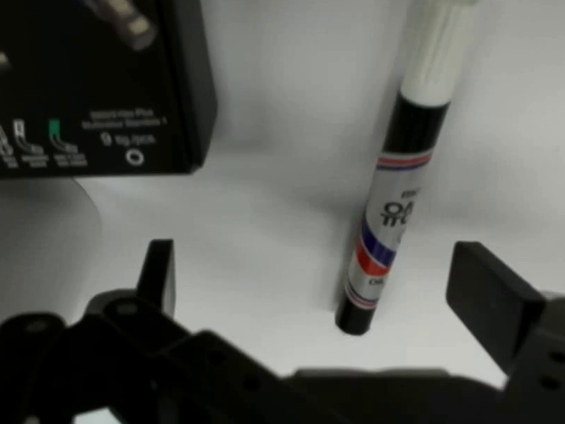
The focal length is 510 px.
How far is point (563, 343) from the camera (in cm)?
9.6
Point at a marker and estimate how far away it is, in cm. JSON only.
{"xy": [441, 38], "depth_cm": 14.2}
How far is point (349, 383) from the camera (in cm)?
9.5
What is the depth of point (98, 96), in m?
0.138
